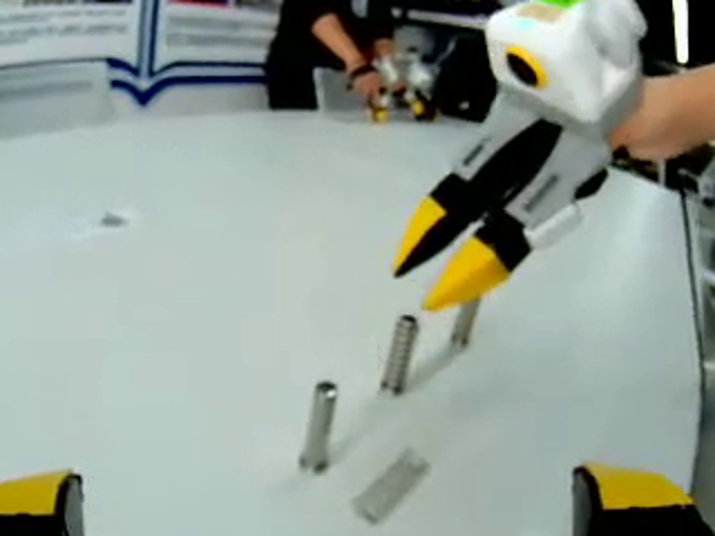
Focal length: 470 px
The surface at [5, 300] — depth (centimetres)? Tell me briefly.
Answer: Maybe 31.8 cm.
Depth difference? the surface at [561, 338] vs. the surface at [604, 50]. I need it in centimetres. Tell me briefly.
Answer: By about 22.9 cm.
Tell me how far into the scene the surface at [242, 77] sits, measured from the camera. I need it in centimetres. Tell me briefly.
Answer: 250.0 cm.
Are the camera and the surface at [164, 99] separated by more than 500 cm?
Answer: no
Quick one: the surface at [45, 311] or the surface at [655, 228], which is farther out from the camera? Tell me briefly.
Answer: The surface at [655, 228] is the more distant one.
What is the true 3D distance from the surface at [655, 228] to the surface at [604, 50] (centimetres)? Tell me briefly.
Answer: Close to 84.1 cm.
